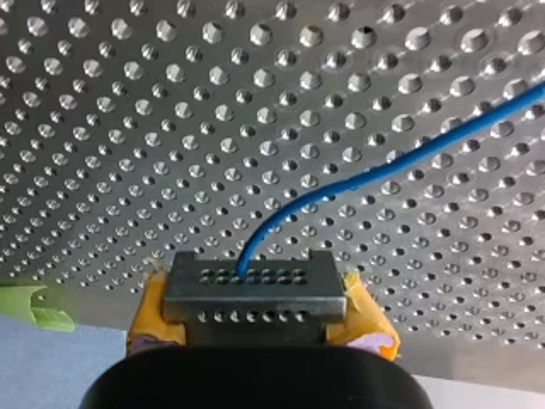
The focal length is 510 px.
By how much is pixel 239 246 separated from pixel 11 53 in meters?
0.163

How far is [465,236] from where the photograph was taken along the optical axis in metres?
0.276

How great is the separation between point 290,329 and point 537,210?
0.184 m

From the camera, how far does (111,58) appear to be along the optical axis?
23.1 centimetres

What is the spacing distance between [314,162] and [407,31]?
0.078m

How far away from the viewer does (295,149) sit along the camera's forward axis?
251 mm

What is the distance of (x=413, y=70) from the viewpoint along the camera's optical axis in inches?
8.31

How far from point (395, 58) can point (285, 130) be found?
2.39 inches

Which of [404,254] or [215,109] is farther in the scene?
[404,254]

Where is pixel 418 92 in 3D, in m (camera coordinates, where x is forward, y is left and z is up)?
(0.218, -0.060, 0.046)

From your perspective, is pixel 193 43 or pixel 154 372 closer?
pixel 154 372

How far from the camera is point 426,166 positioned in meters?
0.246

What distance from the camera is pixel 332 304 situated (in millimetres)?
118

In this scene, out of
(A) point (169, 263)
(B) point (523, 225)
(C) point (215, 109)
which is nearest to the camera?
(C) point (215, 109)

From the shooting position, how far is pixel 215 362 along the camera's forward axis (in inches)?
3.19

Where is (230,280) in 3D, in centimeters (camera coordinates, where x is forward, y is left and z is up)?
(12.1, 1.0, -1.8)

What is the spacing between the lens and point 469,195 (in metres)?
0.255
